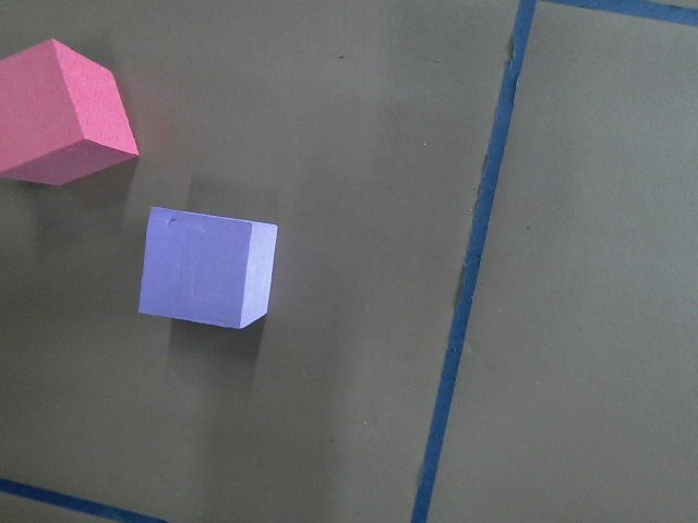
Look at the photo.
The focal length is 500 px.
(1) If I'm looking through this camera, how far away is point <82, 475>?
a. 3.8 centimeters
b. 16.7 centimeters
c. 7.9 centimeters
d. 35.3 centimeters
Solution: d
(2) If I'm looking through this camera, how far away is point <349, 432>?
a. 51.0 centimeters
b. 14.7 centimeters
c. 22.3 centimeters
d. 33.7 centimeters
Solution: d
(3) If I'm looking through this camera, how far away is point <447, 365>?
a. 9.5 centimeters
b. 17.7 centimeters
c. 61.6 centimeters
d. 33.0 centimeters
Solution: d
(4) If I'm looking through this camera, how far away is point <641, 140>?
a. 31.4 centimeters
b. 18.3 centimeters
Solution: a
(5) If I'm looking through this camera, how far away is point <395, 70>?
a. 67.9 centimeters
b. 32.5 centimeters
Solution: b
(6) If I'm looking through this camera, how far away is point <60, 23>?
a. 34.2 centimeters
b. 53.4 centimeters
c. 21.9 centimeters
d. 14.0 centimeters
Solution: a
